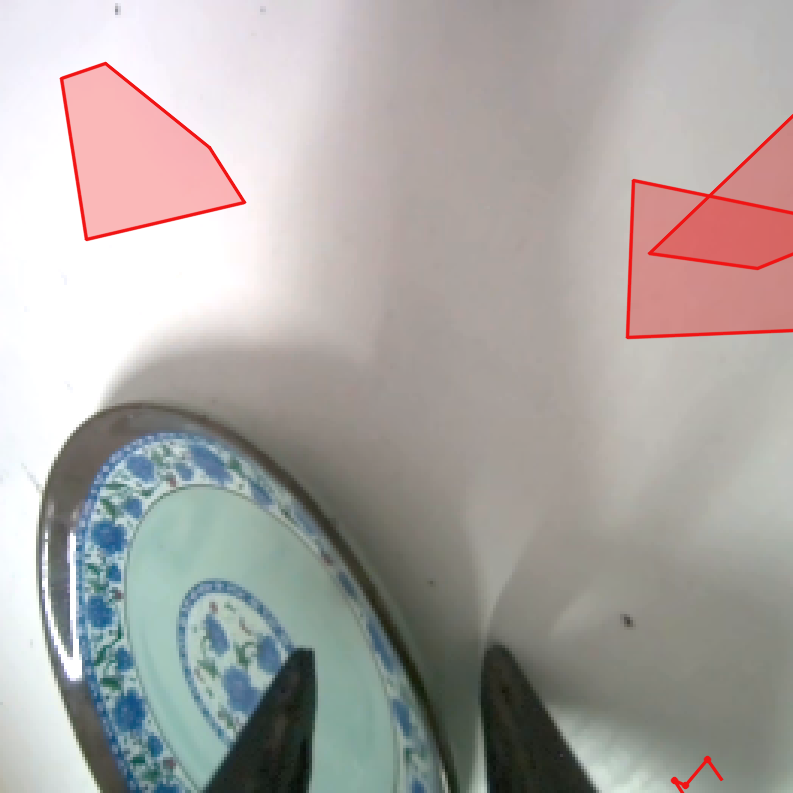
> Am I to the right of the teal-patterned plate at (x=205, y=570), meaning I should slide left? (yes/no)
yes
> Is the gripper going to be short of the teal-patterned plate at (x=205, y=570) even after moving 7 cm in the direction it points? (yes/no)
no
